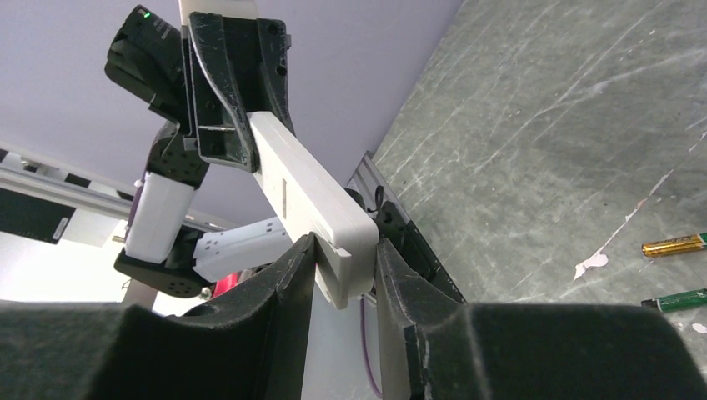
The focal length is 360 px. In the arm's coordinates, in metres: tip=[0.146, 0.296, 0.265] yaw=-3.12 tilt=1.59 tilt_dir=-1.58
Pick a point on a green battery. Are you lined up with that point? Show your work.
Green battery: pixel (690, 299)
Going straight down, the gripper lands at: (346, 243)
Offset right in the image ≈ 0.036 m
Offset up in the image ≈ 0.026 m (measured parallel to the ground, though from here the point appears below the landing spot)
Image right, in the arm's axes = (cos(yaw), sin(yaw)) = (cos(-3.12), sin(-3.12)) = (-1.000, -0.022)
Image up, in the arm's axes = (-sin(yaw), cos(yaw)) = (0.022, -1.000)
Move = offset right · image right + offset up · image up = 0.036 · (-1.000, -0.022) + 0.026 · (0.022, -1.000) = (-0.035, -0.027) m
New position = tip + move = (0.146, 0.296) + (-0.035, -0.027) = (0.111, 0.269) m
Length of the move = √((-0.035)² + (-0.027)²) = 0.044 m
Lined up (within 0.02 m)? 0.044 ≥ 0.02, so no
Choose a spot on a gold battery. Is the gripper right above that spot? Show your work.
Gold battery: pixel (688, 243)
Going straight down, the gripper lands at: (346, 243)
Offset right in the image ≈ 0.054 m
Offset up in the image ≈ 0.059 m
Image right, in the arm's axes = (cos(yaw), sin(yaw)) = (cos(-3.12), sin(-3.12)) = (-1.000, -0.022)
Image up, in the arm's axes = (-sin(yaw), cos(yaw)) = (0.022, -1.000)
Move = offset right · image right + offset up · image up = 0.054 · (-1.000, -0.022) + 0.059 · (0.022, -1.000) = (-0.053, -0.060) m
New position = tip + move = (0.146, 0.296) + (-0.053, -0.060) = (0.093, 0.236) m
Length of the move = √((-0.053)² + (-0.060)²) = 0.080 m
Lined up (within 0.02 m)? 0.080 ≥ 0.02, so no
